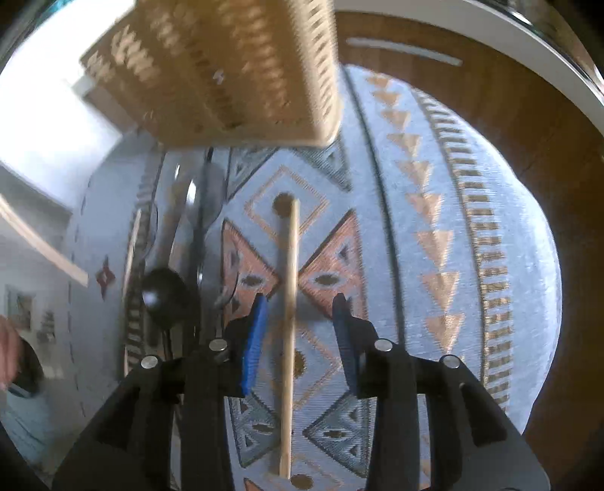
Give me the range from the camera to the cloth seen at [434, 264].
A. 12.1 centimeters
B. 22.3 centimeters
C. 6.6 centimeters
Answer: A
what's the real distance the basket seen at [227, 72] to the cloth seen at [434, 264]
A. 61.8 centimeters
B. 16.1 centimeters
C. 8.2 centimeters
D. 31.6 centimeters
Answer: B
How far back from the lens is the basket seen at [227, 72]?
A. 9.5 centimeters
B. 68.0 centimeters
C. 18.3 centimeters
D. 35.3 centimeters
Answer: A
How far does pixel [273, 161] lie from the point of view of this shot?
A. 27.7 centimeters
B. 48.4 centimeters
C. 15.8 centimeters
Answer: C
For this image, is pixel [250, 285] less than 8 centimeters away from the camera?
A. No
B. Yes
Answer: A
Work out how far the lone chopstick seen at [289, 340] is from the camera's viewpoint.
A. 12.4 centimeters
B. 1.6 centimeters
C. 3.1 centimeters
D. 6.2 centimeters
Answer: A
